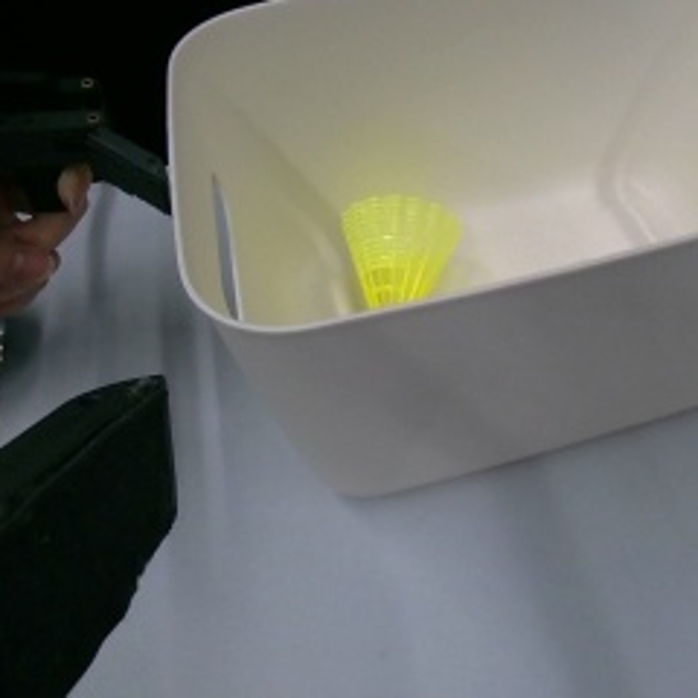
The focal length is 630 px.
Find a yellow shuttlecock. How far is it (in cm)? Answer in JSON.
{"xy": [402, 251], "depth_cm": 32.3}
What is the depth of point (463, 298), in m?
0.172
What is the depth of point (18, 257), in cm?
27.7
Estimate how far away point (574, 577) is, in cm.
27.1
